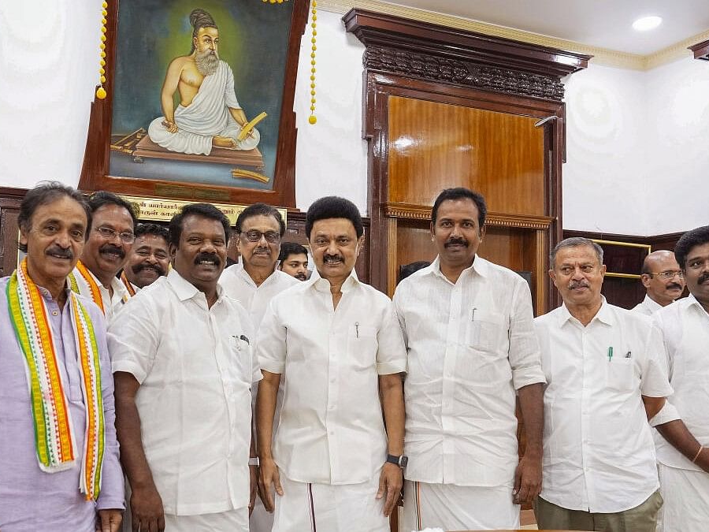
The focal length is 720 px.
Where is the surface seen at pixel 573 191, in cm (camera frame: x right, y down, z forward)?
(203, -69, 678)

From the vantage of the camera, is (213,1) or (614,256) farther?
(614,256)

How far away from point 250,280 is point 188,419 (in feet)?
4.22

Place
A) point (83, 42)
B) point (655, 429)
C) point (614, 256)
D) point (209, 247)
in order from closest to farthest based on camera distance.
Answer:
point (209, 247), point (655, 429), point (83, 42), point (614, 256)

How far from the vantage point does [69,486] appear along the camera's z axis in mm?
1891

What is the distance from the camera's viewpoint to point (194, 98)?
207 inches

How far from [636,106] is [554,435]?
17.4 ft

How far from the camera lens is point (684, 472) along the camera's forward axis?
9.39ft

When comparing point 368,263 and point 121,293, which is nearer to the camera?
point 121,293

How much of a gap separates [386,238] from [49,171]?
8.42 feet

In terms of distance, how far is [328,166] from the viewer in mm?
5790

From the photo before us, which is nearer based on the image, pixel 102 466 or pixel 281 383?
pixel 102 466

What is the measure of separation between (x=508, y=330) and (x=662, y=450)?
2.93ft

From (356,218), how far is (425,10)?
13.3 feet

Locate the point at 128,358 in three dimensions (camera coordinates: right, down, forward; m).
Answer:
(-0.68, 0.28, 2.16)

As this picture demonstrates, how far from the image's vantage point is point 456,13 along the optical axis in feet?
20.4

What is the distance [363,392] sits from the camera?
99.3 inches

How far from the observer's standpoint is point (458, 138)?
6.22 m

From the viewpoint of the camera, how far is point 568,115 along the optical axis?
6797 millimetres

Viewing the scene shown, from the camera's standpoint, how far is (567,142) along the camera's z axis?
22.2 feet

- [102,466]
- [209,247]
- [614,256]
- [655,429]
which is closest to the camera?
[102,466]

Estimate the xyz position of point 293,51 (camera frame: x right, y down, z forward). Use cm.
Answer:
(-46, -160, 540)

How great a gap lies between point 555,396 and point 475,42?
13.8 feet
